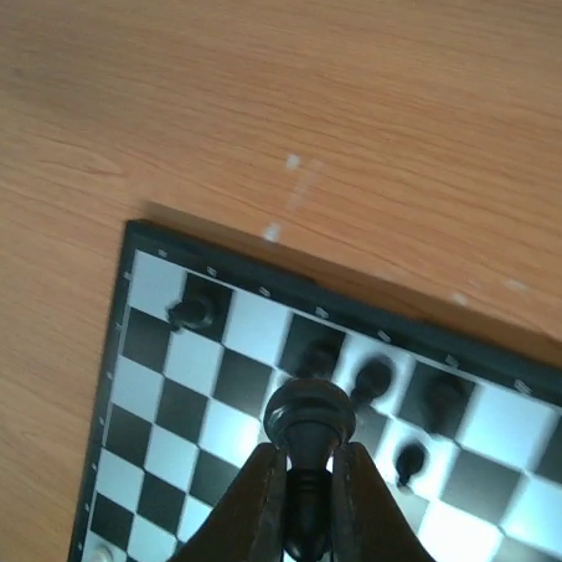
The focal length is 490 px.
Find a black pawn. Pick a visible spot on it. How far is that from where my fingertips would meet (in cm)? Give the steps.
Where the fingertips would meet: at (312, 469), depth: about 9.5 cm
Black pawn: at (410, 464), depth: about 22.5 cm
Ahead = object depth - fingertip depth = 22.5 - 9.5 = 13.0 cm
Right of the fingertips: about 4.7 cm
Down from the fingertips: about 4.4 cm
Straight-line distance = sqrt(ahead^2 + right^2 + down^2) = sqrt(13.0^2 + 4.7^2 + 4.4^2) = 14.5 cm
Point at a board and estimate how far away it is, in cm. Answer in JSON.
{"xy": [545, 462], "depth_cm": 20.9}
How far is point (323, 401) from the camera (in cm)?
10.5
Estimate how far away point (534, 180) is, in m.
0.21
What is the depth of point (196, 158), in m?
0.27
